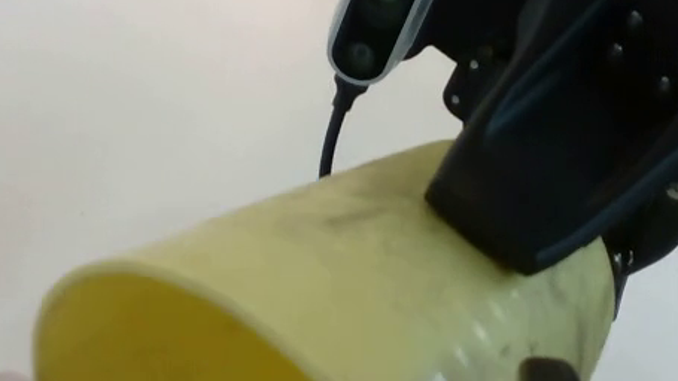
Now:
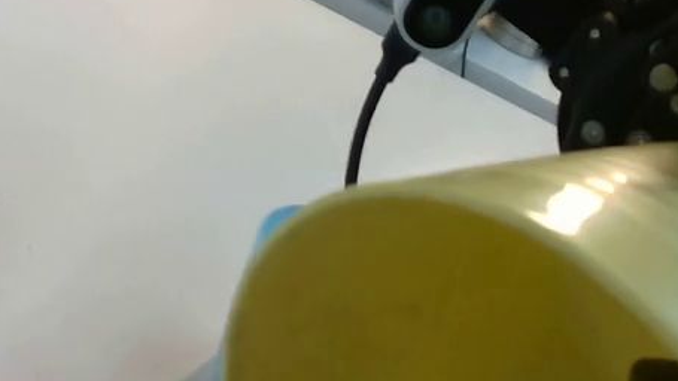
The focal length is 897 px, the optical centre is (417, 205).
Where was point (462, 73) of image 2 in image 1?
hidden
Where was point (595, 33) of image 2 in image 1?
moved
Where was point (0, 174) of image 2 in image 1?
[68, 144]
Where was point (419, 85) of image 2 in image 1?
hidden
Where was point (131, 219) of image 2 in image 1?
[180, 193]
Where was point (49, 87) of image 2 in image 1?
[127, 70]
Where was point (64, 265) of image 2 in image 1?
[111, 227]
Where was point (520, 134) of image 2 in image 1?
hidden
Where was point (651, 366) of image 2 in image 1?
on the gripper
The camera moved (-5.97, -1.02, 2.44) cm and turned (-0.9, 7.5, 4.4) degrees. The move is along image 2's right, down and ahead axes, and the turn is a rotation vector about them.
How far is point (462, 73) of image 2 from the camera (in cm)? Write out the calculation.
In image 1: hidden, so can't triangulate
Depth ≈ 100.4 cm
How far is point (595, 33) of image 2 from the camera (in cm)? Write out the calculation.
In image 1: it moved, so can't triangulate
Depth ≈ 22.3 cm
